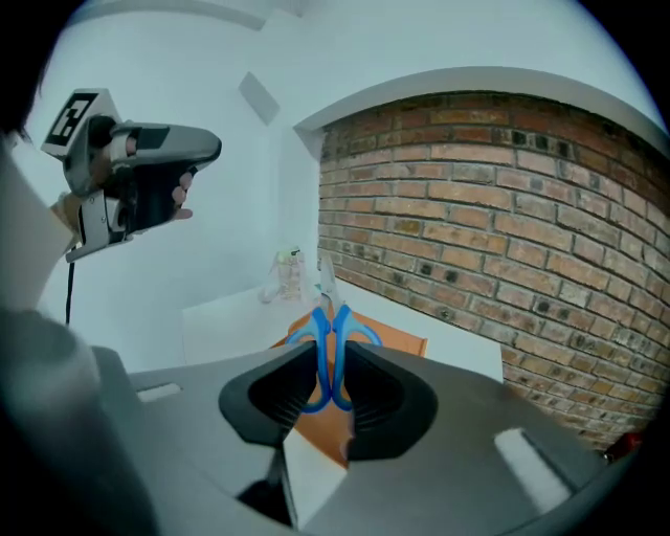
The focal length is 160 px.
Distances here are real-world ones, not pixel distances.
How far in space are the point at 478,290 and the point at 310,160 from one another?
0.805 m

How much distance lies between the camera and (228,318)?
0.396 meters

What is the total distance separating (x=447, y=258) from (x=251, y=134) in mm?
907

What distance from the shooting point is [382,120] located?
1.390ft

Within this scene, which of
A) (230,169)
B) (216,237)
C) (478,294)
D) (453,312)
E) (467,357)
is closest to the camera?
(467,357)

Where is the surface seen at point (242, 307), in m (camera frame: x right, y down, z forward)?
(-0.297, 0.137, 0.457)

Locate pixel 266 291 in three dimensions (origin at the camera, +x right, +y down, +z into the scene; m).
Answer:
(-0.252, 0.099, 0.552)

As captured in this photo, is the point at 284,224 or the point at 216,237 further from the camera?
the point at 284,224

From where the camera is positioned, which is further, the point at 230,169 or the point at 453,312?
the point at 230,169

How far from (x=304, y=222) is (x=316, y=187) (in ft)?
0.581

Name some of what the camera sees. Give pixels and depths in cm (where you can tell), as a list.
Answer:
- box (397, 338): 28.1 cm
- blue handles (340, 342)

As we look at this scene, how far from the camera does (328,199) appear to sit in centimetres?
67.4

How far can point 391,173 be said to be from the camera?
46.2cm

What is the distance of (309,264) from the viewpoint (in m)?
0.793

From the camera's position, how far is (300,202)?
669mm

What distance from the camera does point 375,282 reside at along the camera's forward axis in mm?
592

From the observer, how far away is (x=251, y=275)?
0.599m

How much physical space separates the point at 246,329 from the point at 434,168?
0.693 metres
